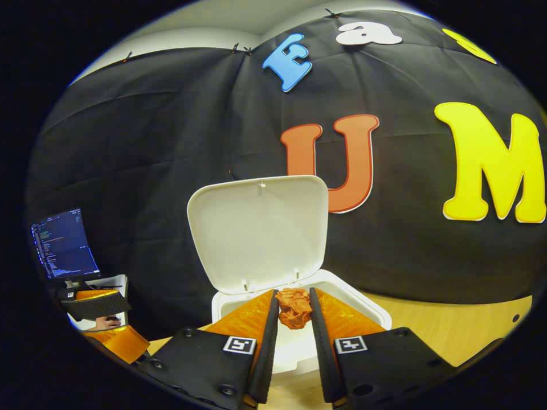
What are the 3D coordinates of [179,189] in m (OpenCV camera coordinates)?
(-0.357, -0.068, 0.625)

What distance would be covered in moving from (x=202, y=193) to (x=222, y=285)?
0.161 meters

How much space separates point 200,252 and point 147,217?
23.00 inches

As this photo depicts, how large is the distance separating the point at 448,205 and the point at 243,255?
45.6cm

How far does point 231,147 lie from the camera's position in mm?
855

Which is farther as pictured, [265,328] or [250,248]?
[250,248]

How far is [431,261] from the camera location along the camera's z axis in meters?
0.320

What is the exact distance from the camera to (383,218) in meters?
0.418

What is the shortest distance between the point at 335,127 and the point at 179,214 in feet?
2.036

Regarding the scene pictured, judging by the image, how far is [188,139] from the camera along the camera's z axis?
663mm

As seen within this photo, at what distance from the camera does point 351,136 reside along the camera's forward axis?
451 millimetres

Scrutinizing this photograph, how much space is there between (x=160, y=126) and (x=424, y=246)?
1.011 meters

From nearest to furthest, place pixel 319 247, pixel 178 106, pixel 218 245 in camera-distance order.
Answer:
pixel 218 245, pixel 319 247, pixel 178 106

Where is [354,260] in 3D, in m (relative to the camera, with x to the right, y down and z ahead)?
(0.247, 0.197, 0.502)

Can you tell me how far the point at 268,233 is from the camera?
0.834 feet

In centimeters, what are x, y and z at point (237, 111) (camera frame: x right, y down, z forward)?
(-19.6, -54.1, 81.0)

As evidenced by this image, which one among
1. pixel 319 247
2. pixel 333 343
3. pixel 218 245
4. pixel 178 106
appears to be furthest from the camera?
pixel 178 106

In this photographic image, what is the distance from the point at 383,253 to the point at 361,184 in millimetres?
230

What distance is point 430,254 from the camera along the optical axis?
32.2 centimetres

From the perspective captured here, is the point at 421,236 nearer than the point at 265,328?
No

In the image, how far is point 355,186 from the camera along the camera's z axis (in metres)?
0.470

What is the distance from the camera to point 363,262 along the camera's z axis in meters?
0.477

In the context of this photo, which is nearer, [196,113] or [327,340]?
[327,340]
